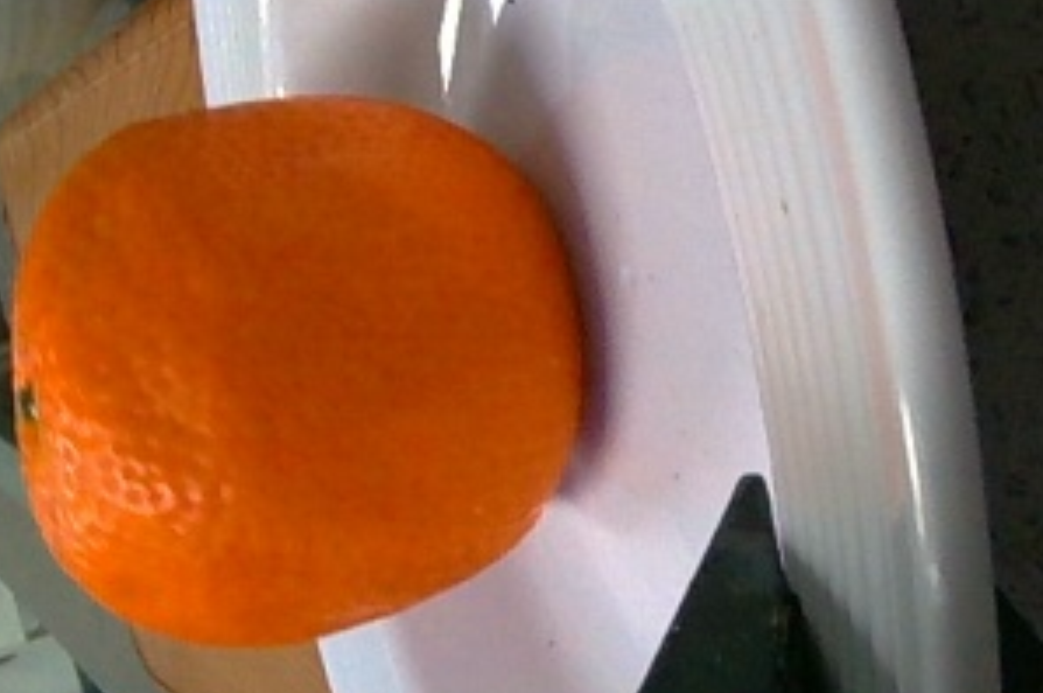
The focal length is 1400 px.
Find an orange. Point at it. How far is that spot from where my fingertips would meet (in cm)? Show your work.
Where the fingertips would meet: at (787, 516), depth ≈ 10.0 cm
Orange: at (295, 362), depth ≈ 14.7 cm
Forward = object depth − fingertip depth = 14.7 − 10.0 = 4.7 cm
Right of the fingertips ≈ -4.8 cm
Down from the fingertips ≈ -0.6 cm
Straight-line distance = √(forward² + right² + down²) = √(4.7² + (-4.8)² + (-0.6)²) = 6.7 cm
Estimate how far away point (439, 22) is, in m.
0.19
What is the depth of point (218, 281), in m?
0.15
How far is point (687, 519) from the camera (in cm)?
16.1
